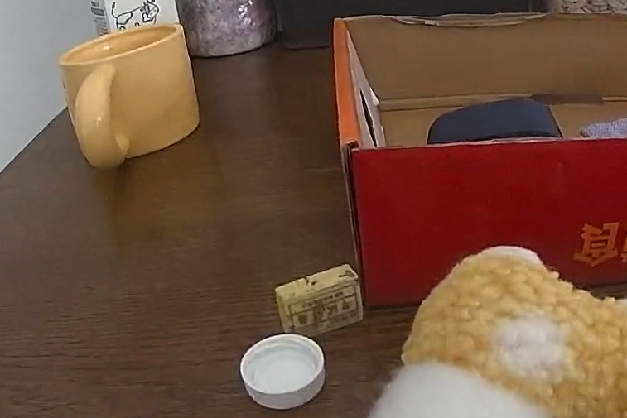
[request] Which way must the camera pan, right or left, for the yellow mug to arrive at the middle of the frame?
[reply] left
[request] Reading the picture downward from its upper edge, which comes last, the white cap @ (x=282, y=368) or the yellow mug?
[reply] the white cap
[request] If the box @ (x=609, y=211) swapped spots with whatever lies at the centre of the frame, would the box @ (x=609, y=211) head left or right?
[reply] left
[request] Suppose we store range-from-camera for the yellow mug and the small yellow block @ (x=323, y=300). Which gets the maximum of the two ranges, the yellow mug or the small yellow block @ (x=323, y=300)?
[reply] the yellow mug
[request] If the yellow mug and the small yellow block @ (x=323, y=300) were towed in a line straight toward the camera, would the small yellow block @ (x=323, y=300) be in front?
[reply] yes
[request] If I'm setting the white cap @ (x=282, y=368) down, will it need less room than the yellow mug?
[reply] yes
